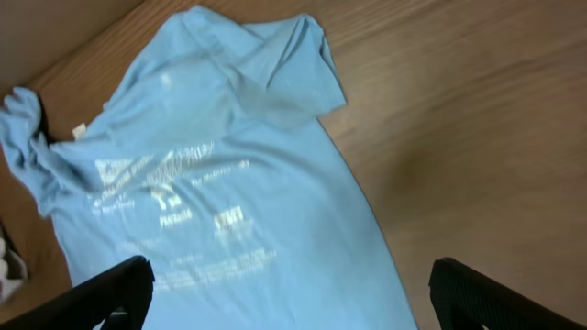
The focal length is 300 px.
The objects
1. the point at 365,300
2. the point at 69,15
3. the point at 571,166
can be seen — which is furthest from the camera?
the point at 69,15

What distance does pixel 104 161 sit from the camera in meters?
0.435

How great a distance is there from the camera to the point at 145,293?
91 millimetres

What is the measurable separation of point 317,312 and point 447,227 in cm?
18.3

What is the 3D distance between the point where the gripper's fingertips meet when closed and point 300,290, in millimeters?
301

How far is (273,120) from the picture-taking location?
352 mm

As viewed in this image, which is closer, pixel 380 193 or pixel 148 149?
pixel 380 193

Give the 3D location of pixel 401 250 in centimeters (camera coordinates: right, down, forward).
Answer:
(12.2, 9.6, 32.7)

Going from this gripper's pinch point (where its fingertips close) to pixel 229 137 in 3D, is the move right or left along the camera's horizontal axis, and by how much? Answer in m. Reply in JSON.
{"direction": "left", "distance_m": 0.076}

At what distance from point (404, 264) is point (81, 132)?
0.482 metres

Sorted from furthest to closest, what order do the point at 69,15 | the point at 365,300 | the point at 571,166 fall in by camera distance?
the point at 69,15, the point at 365,300, the point at 571,166

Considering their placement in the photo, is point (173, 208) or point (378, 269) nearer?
point (378, 269)

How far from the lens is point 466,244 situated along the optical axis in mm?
307

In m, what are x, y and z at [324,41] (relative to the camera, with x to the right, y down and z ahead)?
(0.036, -0.133, 0.324)

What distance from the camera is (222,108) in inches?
14.55

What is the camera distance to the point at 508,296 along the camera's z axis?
6.6cm

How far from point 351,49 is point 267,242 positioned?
0.247 m

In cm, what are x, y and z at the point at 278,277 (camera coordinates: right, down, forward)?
(-1.6, 14.3, 37.5)

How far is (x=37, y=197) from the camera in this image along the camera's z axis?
476mm

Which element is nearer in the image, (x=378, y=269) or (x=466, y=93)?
(x=466, y=93)

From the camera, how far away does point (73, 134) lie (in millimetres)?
448

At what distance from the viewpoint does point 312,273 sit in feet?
1.186

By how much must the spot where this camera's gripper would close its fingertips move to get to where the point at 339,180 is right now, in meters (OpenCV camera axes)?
(0.056, -0.016, 0.243)

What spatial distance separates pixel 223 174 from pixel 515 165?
31.9 centimetres

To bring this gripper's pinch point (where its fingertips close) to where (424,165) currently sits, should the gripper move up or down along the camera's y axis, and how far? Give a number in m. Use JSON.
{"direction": "up", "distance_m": 0.033}

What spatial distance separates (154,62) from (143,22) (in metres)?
0.055

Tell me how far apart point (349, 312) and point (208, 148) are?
0.871ft
